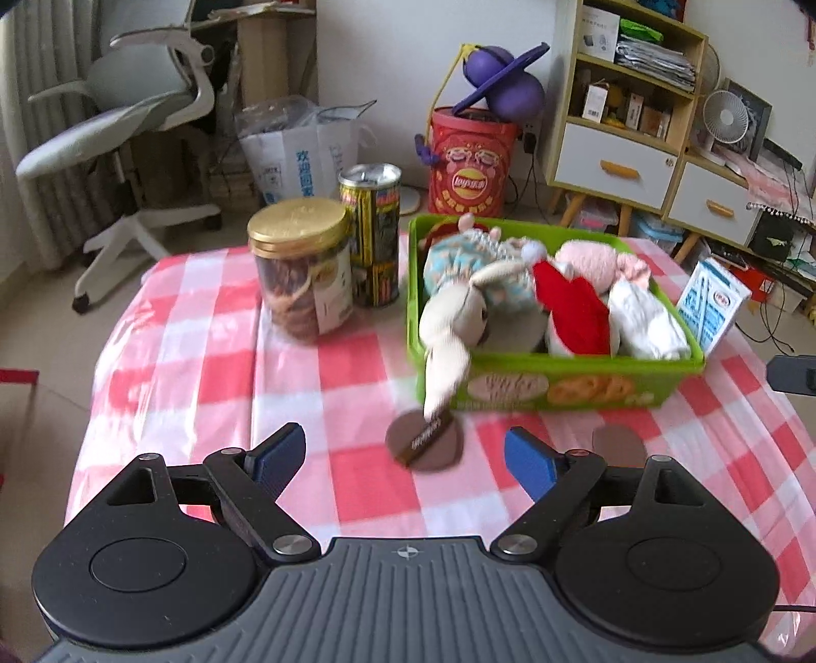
If the white cloth at 645,321 were dragged vertically to the bottom of the photo, would the bottom-left quarter contain it?
no
Suppose the photo fades out column by column, beginning on the right. Is the milk carton at 714,300 gone before the middle of the picture?
yes
Would a right-to-left scan of this photo reach the gold-lidded jar before the red plush at 576,306?
no
In a left-right mirrored copy of the photo, which side of the gold-lidded jar is the red plush at 576,306 on, left or right?
left
